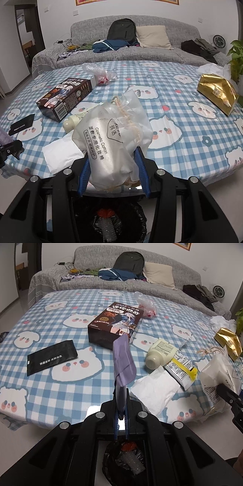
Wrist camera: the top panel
**What distance separates the surface at (123, 119) from the camera?
1. 19.5 cm
2. 5.7 cm
3. 12.9 cm
4. 8.6 cm**
3.

**Give an estimate of the distance between the crinkled cosmetic-cotton bag at (110, 141) and the surface at (131, 113).
1. 17.8 cm
2. 9.0 cm
3. 4.6 cm
4. 2.3 cm**
3.

**Compute the depth of the crinkled cosmetic-cotton bag at (110, 141) in camera coordinates.
1. 11.0 cm
2. 3.5 cm
3. 19.5 cm
4. 6.2 cm**
1.

